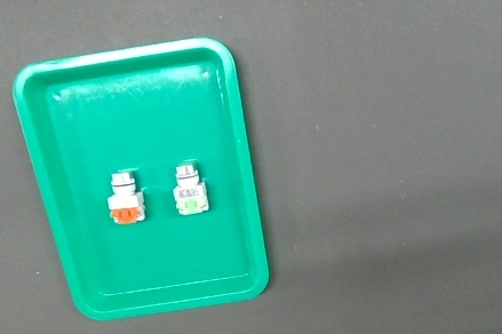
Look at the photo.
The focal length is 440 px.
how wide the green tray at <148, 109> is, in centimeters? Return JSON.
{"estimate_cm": 26.4}
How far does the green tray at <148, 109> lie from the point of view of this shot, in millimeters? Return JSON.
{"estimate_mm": 552}
